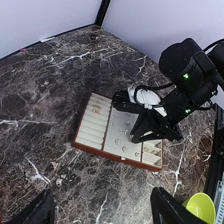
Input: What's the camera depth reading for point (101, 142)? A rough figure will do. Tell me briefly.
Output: Depth: 33 cm.
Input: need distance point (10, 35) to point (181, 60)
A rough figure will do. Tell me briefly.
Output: 48 cm
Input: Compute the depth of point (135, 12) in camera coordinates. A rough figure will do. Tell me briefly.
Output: 65 cm, roughly.
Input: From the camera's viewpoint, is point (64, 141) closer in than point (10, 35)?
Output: Yes
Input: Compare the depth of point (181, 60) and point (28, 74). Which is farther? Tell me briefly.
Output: Point (28, 74), by depth.
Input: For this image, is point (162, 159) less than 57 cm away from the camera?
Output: Yes
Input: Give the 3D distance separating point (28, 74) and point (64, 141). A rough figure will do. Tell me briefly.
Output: 23 cm or so.
